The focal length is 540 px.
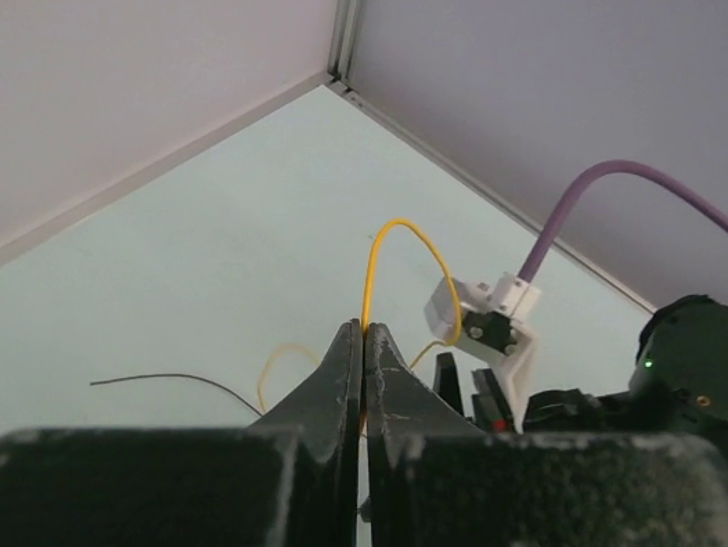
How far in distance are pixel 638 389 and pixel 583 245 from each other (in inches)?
22.71

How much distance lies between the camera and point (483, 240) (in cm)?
70.6

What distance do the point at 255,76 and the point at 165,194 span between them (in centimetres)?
22.0

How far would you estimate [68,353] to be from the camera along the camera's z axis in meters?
0.521

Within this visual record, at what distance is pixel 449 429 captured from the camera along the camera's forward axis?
78 millimetres

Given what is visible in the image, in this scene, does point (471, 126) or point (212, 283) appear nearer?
point (212, 283)

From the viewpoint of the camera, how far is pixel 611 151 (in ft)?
2.225

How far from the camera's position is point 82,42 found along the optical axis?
50.9 centimetres

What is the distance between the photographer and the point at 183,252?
608mm

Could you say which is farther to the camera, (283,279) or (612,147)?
(612,147)

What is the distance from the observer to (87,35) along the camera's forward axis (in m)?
0.510

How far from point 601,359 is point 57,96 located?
652 mm

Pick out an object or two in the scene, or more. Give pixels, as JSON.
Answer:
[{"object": "single dark wire", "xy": [172, 375]}, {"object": "yellow cable", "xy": [399, 222]}]

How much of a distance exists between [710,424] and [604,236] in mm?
588

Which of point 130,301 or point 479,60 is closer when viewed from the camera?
point 130,301

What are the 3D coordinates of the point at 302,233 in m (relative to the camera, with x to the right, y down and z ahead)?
(-0.074, -0.049, 0.656)

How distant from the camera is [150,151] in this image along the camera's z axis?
2.205 feet

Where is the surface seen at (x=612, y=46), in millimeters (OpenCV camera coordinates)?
(283, -259, 608)
